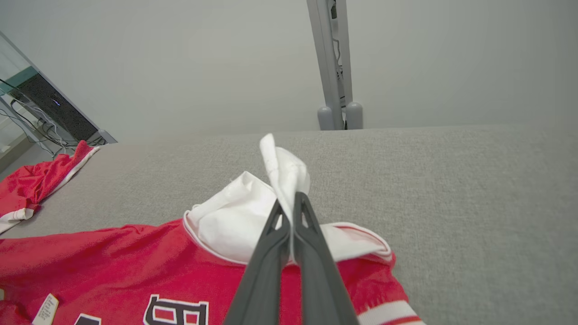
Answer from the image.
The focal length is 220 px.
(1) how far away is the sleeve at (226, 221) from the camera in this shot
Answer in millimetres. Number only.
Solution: 131
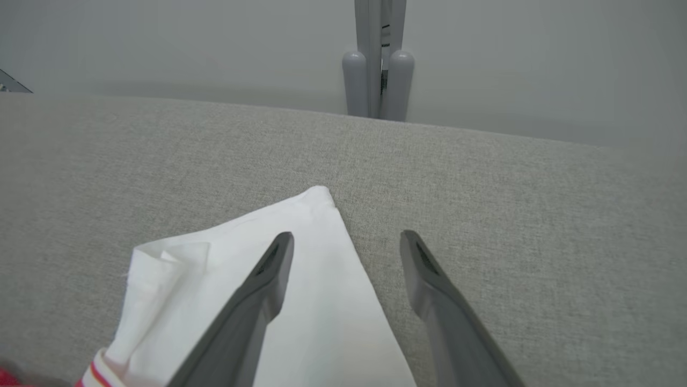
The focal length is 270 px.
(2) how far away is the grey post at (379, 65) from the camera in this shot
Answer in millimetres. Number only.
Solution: 375
